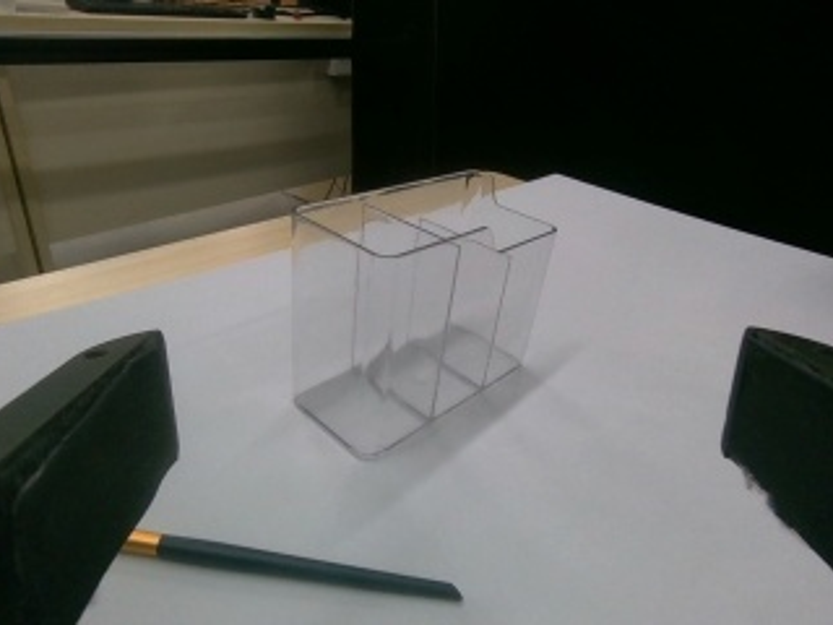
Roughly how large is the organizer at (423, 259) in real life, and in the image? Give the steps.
Actual size ≈ 12.3 cm
Opposite edges: (424, 180), (424, 425)
Size in the image = 425 - 180 = 245 px
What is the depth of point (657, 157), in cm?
115.7
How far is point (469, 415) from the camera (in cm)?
28.9
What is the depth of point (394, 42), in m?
1.362
